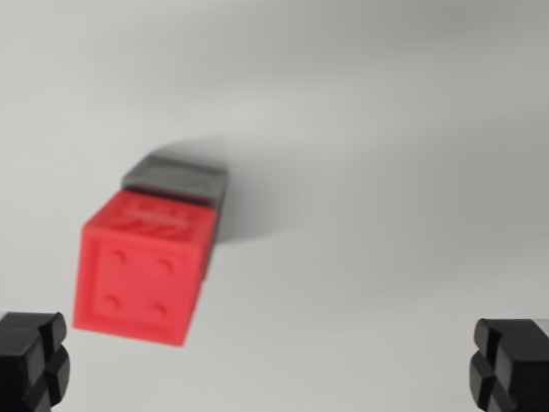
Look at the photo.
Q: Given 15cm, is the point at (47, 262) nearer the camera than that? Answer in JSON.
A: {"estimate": false}
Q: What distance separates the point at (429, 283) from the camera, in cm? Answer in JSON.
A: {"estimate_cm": 35.4}
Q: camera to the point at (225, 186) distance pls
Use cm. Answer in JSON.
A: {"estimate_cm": 32.8}
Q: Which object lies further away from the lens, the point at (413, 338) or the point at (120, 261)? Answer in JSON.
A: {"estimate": "point at (413, 338)"}
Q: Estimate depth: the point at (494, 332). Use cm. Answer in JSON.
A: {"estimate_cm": 10.9}
